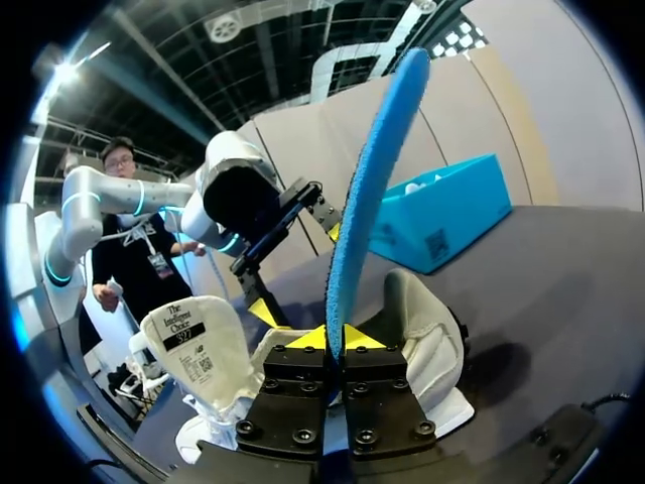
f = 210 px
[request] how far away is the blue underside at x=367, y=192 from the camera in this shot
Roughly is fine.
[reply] 3 inches
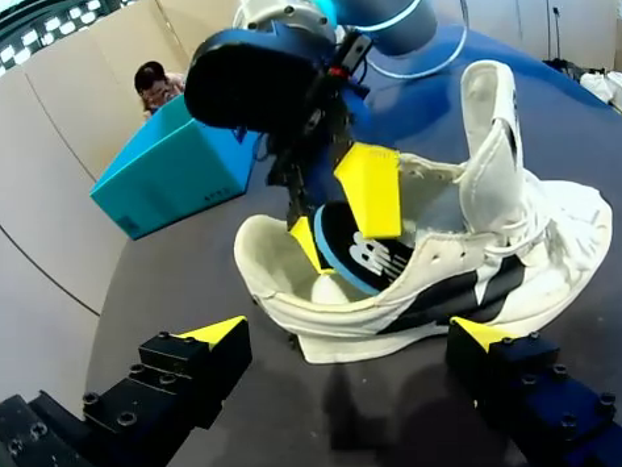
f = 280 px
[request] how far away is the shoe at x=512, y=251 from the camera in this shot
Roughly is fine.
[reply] 5 inches
